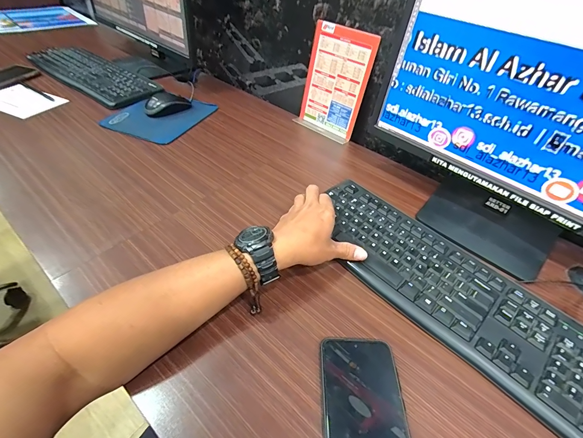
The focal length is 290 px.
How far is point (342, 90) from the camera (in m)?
0.62
